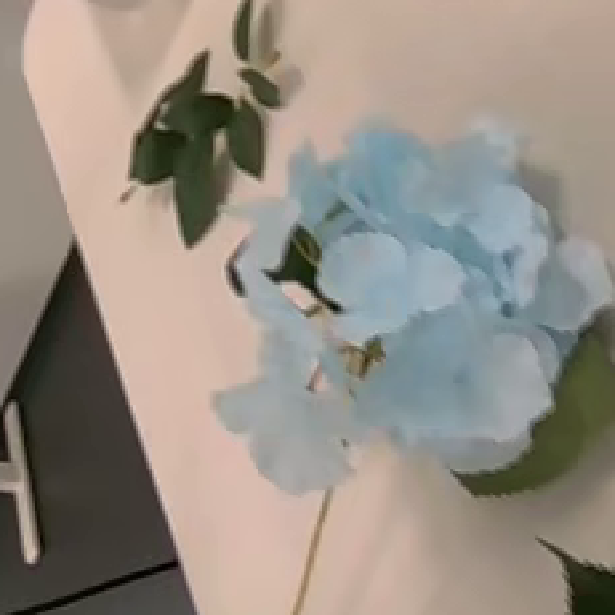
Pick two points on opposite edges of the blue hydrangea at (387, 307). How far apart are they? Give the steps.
Real span ≈ 13.2 cm
Opposite edges: (248, 307), (611, 307)
Span in pixels = 611 − 248 = 363 px
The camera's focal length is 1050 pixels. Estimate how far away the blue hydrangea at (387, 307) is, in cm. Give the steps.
Depth = focal length × real span / span in pixels = 1050 × 13.2 / 363 = 38.2 cm
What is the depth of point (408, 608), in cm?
43.6
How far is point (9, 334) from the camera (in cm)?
322.3
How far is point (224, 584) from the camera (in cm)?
56.8
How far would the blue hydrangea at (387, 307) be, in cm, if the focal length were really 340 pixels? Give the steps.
Depth = focal length × real span / span in pixels = 340 × 13.2 / 363 = 12.4 cm
